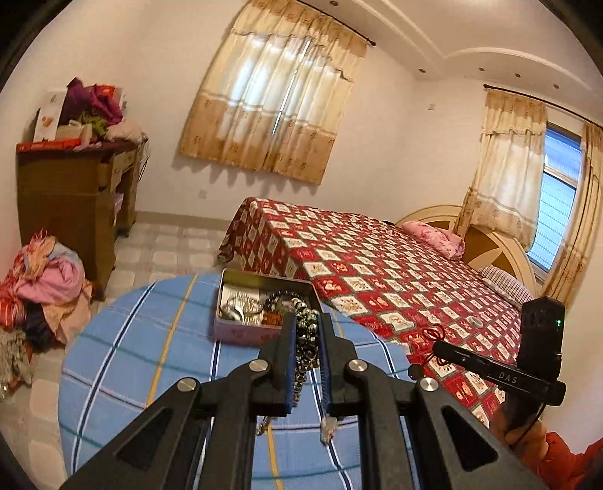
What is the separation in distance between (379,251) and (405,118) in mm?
2457

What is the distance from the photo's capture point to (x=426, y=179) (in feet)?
7.682

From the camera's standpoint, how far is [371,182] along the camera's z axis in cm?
278.9

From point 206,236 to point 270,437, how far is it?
2022mm

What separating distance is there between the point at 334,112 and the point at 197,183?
61.05 inches

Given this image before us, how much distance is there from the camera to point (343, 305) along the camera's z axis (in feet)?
1.958

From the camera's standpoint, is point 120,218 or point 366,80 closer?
point 120,218

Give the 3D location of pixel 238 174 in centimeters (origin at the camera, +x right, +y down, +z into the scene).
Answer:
(-59.8, -67.9, 212.4)

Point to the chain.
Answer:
[307, 333]

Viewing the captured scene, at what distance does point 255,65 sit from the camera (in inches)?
63.95

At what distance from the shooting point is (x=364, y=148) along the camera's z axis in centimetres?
254.1

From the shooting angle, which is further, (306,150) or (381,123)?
(381,123)

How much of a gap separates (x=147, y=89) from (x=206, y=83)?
540 mm

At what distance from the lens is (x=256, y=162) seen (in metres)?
2.079

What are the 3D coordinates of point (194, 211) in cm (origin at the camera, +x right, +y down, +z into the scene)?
(-103.8, -33.1, 208.6)

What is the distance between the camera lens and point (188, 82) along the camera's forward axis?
1484mm

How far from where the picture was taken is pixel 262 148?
2.041 m

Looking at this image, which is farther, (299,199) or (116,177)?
(299,199)
